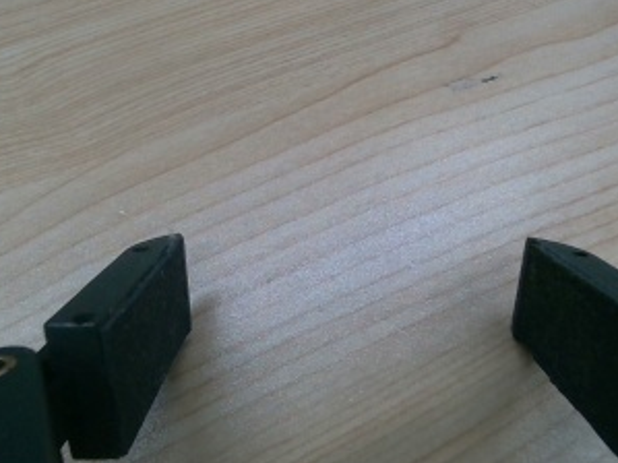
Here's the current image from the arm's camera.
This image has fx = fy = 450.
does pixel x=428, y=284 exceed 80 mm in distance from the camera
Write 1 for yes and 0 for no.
1
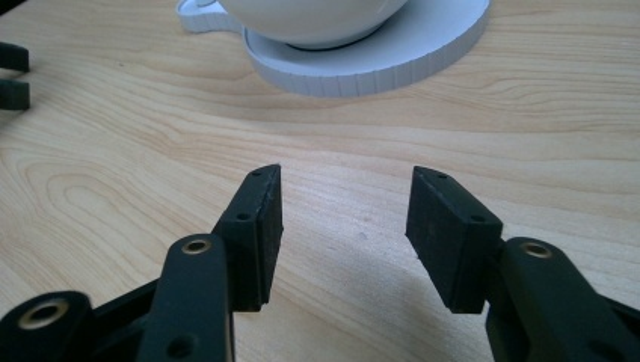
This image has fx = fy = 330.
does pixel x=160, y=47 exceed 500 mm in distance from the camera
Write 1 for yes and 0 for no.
0
